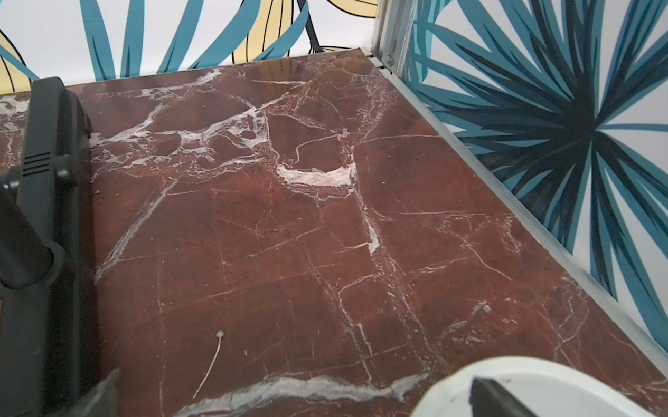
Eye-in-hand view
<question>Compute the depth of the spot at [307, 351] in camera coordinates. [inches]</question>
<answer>7.8 in from the camera.</answer>
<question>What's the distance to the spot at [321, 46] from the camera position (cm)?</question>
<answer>The depth is 46.6 cm.</answer>
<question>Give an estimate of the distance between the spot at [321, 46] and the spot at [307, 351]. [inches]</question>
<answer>~15.1 in</answer>
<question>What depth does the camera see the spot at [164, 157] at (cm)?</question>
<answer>The spot at [164, 157] sits about 28.2 cm away.</answer>
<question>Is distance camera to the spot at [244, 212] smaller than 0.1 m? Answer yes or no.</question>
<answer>No</answer>
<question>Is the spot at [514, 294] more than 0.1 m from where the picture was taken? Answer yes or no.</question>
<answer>Yes</answer>
